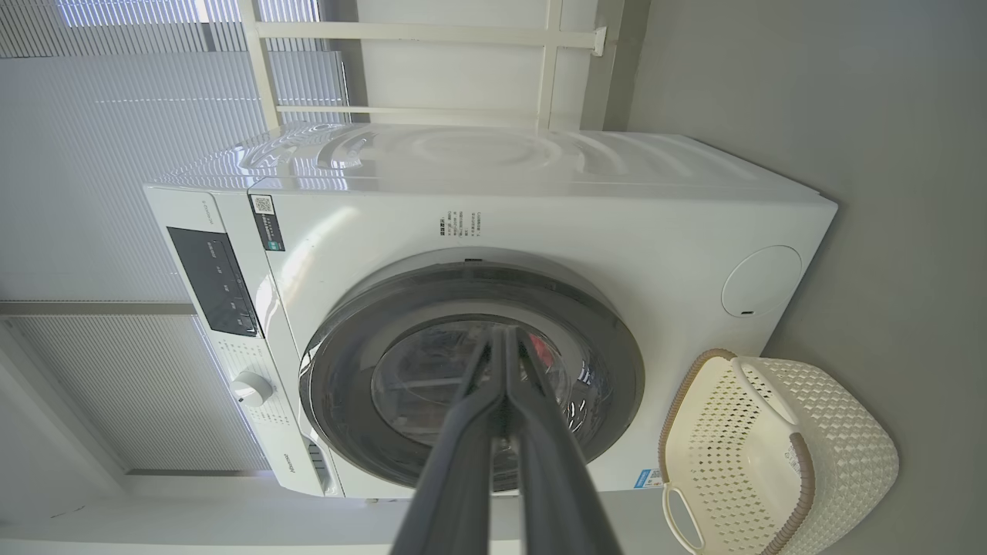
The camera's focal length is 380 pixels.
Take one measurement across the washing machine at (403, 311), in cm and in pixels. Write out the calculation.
Physical size ≈ 74.0 cm
Edge pixels: (197, 311), (783, 311)
Size in pixels = 783 - 197 = 586 px
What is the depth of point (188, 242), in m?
0.401
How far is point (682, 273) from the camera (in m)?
0.446
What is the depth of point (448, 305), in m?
0.397
